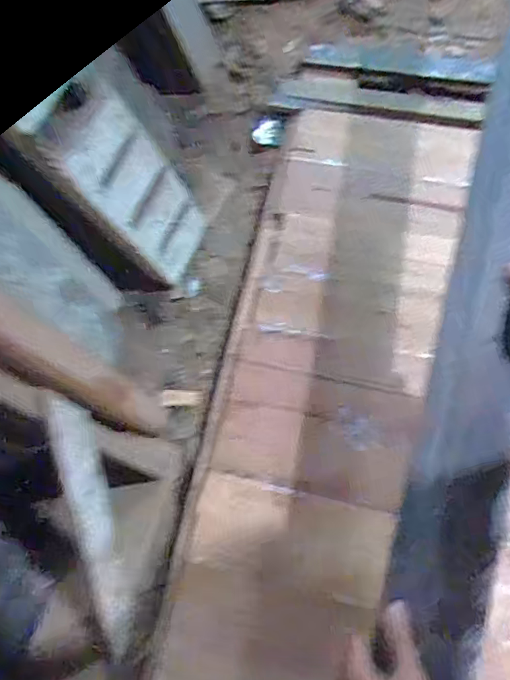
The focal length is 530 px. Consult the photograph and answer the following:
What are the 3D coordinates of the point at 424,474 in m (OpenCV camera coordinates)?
(0.163, 0.129, 0.511)

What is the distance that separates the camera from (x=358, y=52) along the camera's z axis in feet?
3.16

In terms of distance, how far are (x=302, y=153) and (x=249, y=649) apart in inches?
29.80

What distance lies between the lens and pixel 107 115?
65.8 centimetres

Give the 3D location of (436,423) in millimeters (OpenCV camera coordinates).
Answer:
(181, 83, 527)

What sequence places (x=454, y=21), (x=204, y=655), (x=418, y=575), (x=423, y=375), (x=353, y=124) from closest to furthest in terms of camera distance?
(x=418, y=575) < (x=204, y=655) < (x=423, y=375) < (x=353, y=124) < (x=454, y=21)

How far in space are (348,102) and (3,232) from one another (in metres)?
0.63

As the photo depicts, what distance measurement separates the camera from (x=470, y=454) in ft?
1.69

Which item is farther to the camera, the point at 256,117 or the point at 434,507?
the point at 256,117

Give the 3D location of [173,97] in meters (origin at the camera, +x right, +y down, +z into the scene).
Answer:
(-0.131, -0.393, 0.860)

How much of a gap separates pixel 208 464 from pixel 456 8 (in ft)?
3.28

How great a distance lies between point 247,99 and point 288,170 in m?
0.16

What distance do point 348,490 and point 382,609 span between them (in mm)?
243

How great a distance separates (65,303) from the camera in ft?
2.36

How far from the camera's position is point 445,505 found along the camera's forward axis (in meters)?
0.51

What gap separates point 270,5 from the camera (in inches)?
39.96

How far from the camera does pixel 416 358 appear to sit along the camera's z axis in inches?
30.51

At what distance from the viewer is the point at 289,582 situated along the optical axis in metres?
0.70

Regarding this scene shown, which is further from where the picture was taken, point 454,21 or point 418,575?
point 454,21

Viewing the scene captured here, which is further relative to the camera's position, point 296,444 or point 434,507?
point 296,444

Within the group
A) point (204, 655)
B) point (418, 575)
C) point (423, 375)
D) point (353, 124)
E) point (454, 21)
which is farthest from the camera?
point (454, 21)

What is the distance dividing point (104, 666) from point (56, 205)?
0.60 metres

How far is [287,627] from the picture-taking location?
0.67 meters
